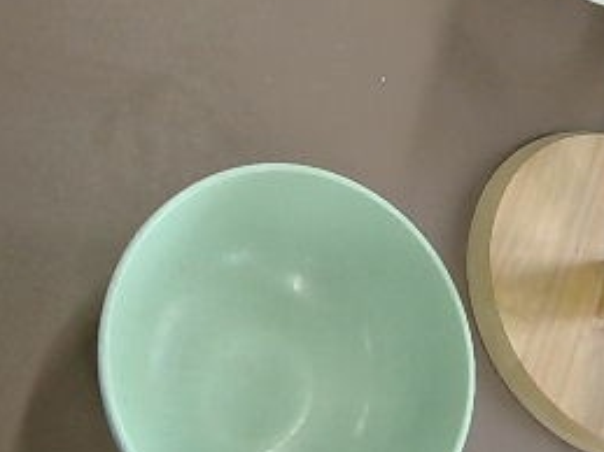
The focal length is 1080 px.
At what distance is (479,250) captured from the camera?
464 millimetres

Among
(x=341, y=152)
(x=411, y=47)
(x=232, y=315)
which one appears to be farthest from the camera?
(x=411, y=47)

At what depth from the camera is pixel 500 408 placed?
1.487 feet

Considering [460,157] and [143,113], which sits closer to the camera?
[143,113]

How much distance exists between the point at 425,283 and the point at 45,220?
143 millimetres

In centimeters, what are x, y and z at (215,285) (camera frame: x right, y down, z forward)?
(-3.2, 2.2, 40.1)

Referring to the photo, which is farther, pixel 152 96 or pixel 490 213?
pixel 490 213

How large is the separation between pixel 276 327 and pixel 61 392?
8.1 centimetres

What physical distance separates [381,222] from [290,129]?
0.078m

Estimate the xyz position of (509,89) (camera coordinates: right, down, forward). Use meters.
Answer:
(0.098, -0.065, 0.505)

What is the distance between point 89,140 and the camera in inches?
16.59

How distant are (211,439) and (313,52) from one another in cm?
17.5

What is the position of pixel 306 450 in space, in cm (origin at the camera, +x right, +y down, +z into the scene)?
(0.2, 8.1, 40.1)

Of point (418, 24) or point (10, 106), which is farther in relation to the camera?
point (418, 24)

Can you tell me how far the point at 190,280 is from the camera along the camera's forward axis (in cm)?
39.4

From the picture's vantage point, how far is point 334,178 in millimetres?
390

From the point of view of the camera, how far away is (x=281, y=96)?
18.07 inches

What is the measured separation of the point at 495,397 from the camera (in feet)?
1.492

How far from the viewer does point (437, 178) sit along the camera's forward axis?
0.475m

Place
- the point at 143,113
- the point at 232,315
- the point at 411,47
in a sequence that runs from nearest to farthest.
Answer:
the point at 232,315, the point at 143,113, the point at 411,47

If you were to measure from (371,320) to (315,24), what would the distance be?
14.3cm

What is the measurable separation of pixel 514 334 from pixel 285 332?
0.103 metres

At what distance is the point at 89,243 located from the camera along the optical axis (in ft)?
1.344
